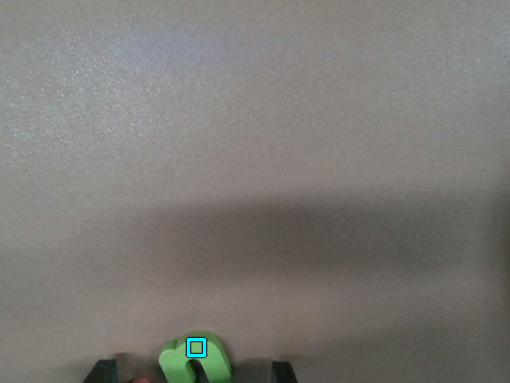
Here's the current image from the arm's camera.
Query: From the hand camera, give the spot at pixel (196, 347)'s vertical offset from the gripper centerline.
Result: 1.8 cm up.
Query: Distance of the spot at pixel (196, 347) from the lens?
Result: 15.3 cm.
